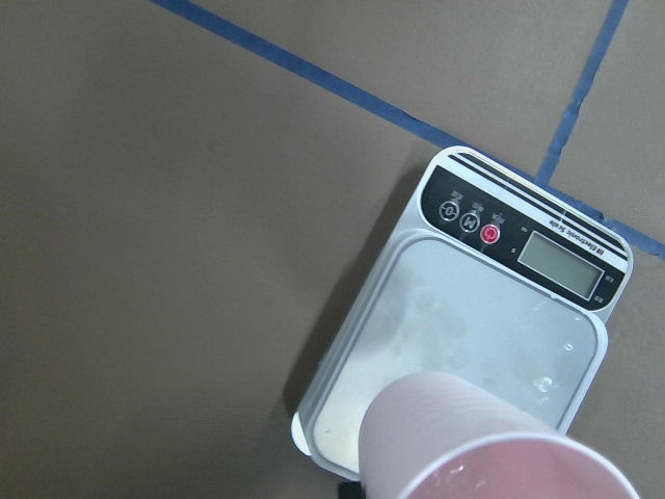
Question: Point (192, 290) is how far from the camera?
(A) 51.9cm (B) 29.3cm
Answer: B

Question: is point (191, 388) further away than 70cm from cam
(A) Yes (B) No
Answer: B

Question: In three-dimensional space, how far apart are point (117, 159) and point (503, 150)?
(A) 12.9cm (B) 23.6cm (C) 7.1cm
Answer: B

Question: Range to point (478, 287)?
(A) 59.6cm (B) 13.4cm (C) 28.2cm (D) 6.3cm
Answer: C

Question: How far does point (191, 388) sit from point (192, 290)?
(A) 10.2cm (B) 17.4cm (C) 3.6cm (D) 6.0cm
Answer: D

